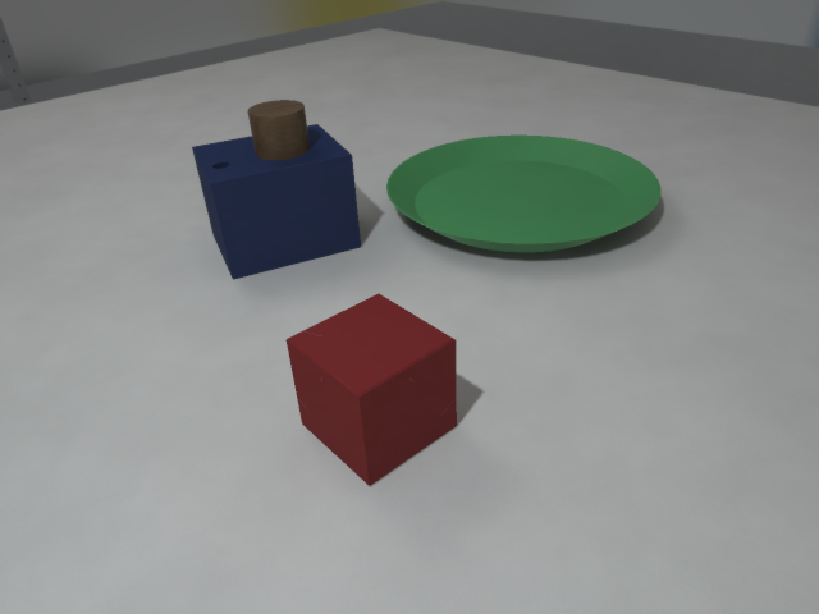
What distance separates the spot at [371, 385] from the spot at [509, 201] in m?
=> 0.249 m.
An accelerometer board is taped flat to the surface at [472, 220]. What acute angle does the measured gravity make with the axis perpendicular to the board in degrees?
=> 0°.
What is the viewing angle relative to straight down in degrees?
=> 56°.
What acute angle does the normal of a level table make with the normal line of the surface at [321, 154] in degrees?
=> 2°.
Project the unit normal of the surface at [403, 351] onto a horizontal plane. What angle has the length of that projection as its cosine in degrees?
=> 90°.
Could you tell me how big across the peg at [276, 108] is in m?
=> 0.032 m.
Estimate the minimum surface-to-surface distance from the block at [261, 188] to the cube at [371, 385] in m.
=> 0.122 m.
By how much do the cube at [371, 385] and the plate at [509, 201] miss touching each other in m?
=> 0.107 m.
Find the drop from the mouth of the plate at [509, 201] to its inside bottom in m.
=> 0.014 m.
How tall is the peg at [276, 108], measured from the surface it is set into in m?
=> 0.025 m.
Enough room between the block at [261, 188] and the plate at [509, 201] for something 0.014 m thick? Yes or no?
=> Yes.
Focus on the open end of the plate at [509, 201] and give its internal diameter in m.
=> 0.175 m.
